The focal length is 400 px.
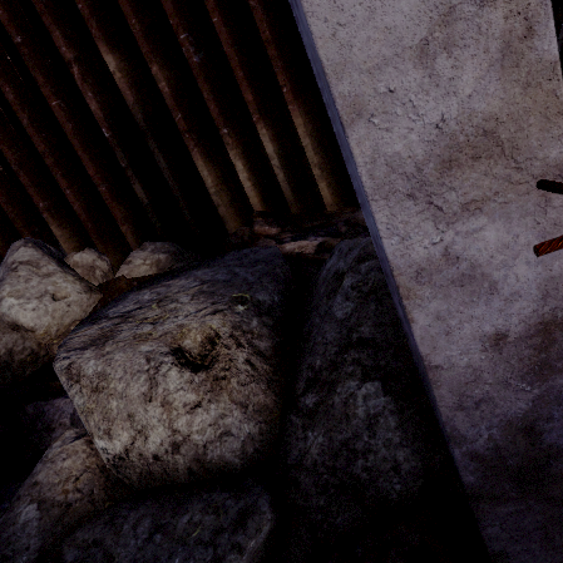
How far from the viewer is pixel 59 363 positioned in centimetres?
257

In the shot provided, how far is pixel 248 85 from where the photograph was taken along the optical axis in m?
5.48

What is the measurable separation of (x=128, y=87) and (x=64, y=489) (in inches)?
197

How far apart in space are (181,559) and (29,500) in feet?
3.74

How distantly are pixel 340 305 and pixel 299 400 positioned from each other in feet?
2.24

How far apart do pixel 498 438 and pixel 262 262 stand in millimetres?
2795

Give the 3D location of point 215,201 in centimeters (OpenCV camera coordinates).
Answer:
(-96, -116, 600)

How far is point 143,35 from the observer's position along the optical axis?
539cm

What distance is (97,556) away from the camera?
215 cm

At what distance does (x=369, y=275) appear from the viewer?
2629 mm

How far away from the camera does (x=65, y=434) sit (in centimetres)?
284

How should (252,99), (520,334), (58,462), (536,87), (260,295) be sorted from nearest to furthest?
(536,87), (520,334), (58,462), (260,295), (252,99)

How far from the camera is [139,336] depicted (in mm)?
2747

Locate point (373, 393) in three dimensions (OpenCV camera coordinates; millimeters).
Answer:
(548, 669, 2332)

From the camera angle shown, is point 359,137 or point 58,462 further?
point 58,462

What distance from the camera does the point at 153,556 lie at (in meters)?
2.09

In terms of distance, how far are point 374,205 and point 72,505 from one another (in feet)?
8.37

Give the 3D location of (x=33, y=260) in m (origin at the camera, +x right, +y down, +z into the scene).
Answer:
(-2.76, -0.22, 4.62)

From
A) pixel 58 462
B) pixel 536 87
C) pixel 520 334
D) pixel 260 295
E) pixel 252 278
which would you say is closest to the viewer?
pixel 536 87

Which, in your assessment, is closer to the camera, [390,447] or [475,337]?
[475,337]

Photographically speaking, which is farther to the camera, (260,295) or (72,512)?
(260,295)

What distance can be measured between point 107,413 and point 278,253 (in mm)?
2313

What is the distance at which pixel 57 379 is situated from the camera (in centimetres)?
423
